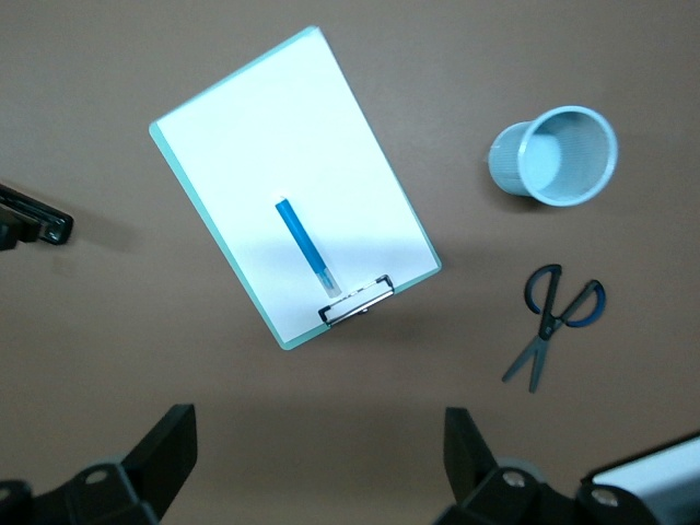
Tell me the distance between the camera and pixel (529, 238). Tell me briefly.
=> Approximately 0.495 m.
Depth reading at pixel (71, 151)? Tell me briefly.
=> About 0.488 m from the camera.
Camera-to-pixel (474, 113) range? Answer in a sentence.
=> It's 0.470 m away.
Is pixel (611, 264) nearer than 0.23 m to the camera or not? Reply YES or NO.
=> NO
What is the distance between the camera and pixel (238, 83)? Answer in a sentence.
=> It's roughly 0.469 m from the lens.
